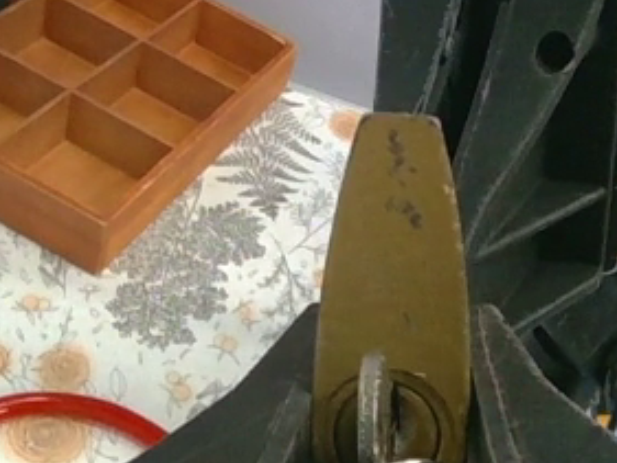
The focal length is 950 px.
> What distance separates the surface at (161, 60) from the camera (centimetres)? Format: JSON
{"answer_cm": 71.4}
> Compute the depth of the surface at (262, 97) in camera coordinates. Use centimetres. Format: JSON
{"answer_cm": 74.5}
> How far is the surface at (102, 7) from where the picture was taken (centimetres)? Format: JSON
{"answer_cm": 79.0}
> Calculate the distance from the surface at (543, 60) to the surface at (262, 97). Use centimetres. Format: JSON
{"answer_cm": 56.1}
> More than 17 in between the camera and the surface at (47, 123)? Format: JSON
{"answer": true}
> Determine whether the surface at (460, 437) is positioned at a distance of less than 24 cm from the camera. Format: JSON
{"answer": true}
